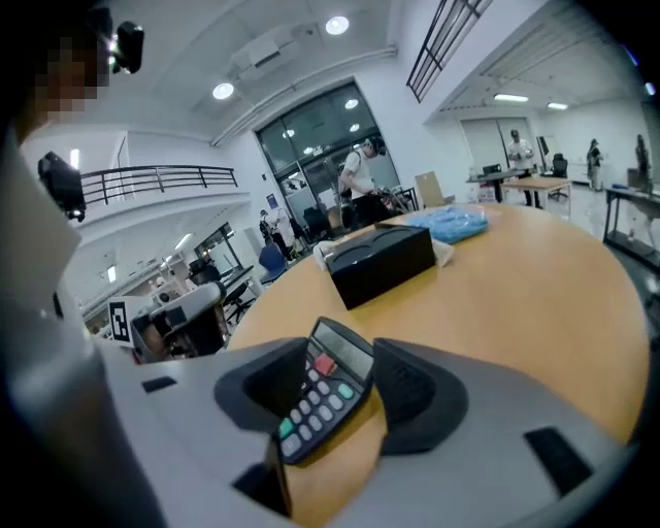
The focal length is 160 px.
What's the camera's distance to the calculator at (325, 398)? 0.13 metres.
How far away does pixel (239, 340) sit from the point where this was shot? 0.33 metres.
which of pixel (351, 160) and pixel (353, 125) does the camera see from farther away Pixel (353, 125).
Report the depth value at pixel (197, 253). 5.23 metres.
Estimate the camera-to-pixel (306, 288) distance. 0.46 metres.
